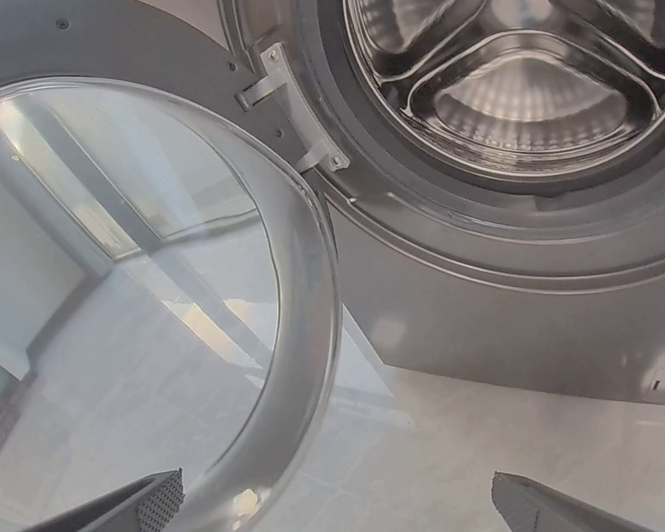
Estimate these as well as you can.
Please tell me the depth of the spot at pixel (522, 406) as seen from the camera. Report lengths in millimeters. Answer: 436 millimeters
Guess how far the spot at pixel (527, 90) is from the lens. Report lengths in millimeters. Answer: 424 millimeters
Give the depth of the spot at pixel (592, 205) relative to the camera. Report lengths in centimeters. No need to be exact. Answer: 23 centimeters
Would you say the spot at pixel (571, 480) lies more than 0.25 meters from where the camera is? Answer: yep
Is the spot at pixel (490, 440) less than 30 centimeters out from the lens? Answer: nope
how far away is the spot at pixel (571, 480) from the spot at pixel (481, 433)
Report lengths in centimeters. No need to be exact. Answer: 15 centimeters
